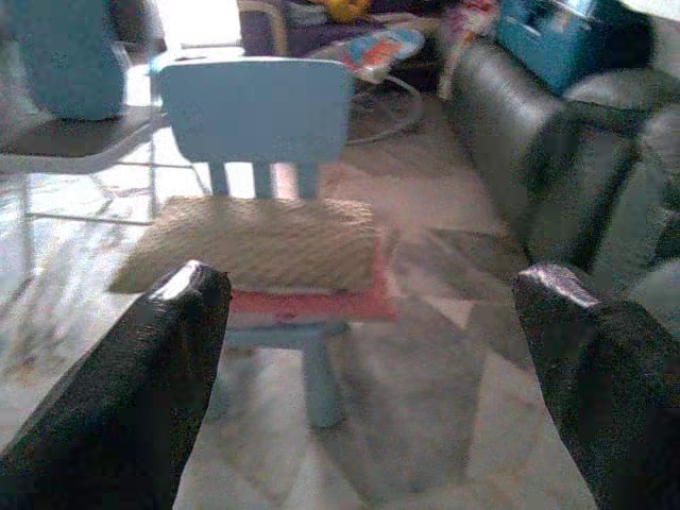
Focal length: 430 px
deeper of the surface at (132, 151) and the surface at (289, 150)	the surface at (132, 151)
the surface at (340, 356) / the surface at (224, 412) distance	28.3 cm
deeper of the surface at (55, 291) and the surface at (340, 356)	the surface at (55, 291)
